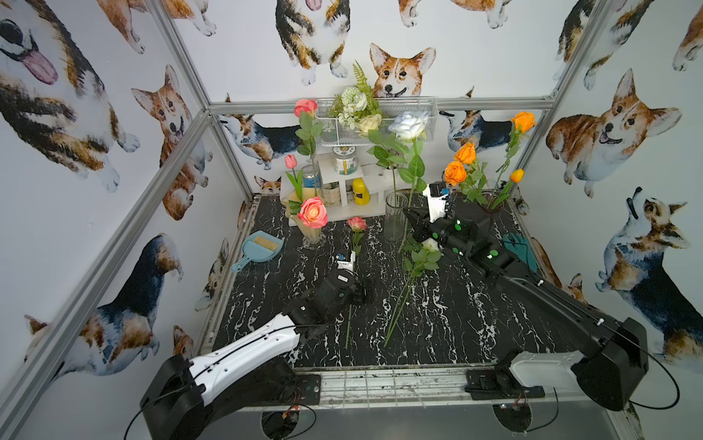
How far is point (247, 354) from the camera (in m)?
0.476
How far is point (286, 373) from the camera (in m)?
0.663
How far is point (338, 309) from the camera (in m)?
0.635
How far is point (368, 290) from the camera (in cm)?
71.9
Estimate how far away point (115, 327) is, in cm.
59.1
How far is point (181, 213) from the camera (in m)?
0.811
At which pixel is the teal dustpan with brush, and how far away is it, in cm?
(261, 245), 105.1 cm
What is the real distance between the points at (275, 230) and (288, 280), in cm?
23.9
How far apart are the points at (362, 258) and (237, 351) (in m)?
0.593
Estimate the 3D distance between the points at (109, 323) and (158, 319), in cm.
13.1
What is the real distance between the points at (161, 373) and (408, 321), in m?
0.641
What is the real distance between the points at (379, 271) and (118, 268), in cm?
70.4
